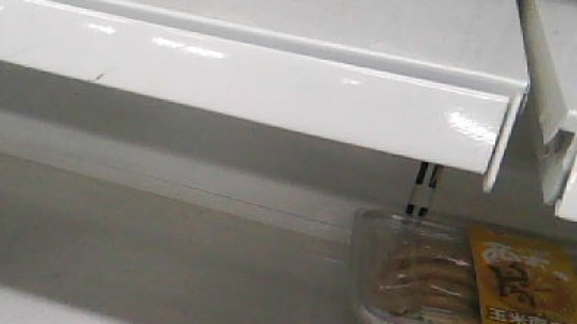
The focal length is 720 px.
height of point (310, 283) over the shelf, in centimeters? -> 0.0
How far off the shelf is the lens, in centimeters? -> 38.6
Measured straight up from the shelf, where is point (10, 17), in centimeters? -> 28.8
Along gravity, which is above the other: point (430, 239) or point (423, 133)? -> point (423, 133)
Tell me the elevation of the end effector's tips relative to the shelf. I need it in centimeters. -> 29.4
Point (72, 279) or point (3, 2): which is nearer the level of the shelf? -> point (72, 279)
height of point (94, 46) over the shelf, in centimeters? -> 28.3
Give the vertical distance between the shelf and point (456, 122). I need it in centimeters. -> 28.2
